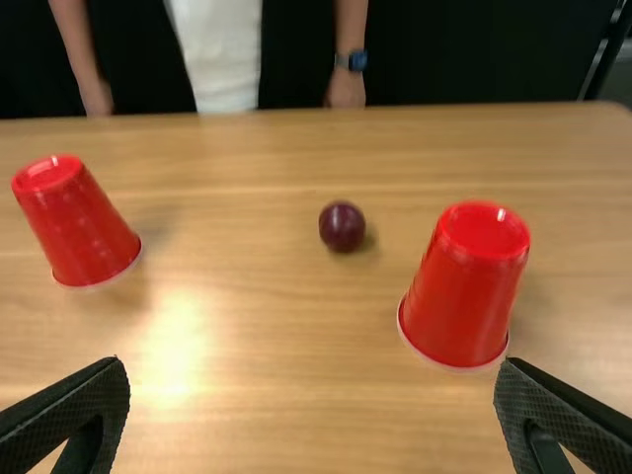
Find the real distance, not the image one, between the cup at 455,308 and the ball at 341,221.
The distance is about 15.2 centimetres.

I'm curious how wide the ball at 341,221 is.
About 4.8 centimetres, judging by the image.

Does the cup at 455,308 measure wider than 10 centimetres across? (Y/N)
N

